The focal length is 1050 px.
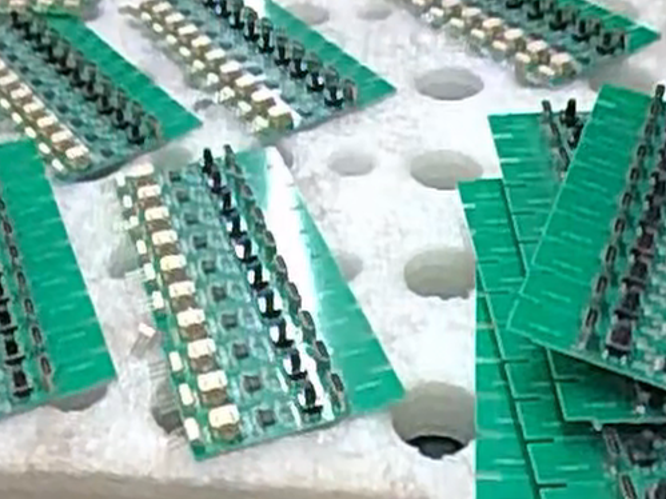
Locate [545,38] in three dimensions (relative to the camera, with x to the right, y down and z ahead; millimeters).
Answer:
(91, -91, 454)

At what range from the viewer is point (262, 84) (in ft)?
1.428

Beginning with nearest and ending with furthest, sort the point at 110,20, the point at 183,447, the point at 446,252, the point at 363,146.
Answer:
the point at 183,447
the point at 446,252
the point at 363,146
the point at 110,20

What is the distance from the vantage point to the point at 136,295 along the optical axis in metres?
0.339

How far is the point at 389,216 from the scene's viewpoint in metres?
0.369

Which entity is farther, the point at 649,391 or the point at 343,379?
the point at 343,379

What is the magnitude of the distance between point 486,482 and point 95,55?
0.931 feet

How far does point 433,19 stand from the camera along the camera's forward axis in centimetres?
47.7

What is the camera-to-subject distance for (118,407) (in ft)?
1.007

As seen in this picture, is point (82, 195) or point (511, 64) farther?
point (511, 64)

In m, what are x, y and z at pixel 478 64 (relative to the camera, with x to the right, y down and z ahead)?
(0.062, -0.079, 0.449)

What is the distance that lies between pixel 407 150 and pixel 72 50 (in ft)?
0.552

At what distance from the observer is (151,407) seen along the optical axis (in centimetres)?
30.6

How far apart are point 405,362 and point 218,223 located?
90mm

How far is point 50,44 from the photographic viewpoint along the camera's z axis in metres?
0.472

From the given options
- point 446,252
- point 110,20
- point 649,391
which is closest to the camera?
point 649,391

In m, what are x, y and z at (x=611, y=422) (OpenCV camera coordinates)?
(0.070, 0.044, 0.271)

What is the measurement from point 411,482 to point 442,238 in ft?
0.342

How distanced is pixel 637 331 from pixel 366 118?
0.176 m

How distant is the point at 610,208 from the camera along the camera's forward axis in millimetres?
310

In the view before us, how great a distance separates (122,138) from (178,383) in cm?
13.7

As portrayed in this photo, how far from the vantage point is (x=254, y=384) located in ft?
1.007

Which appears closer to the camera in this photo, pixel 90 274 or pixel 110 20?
pixel 90 274
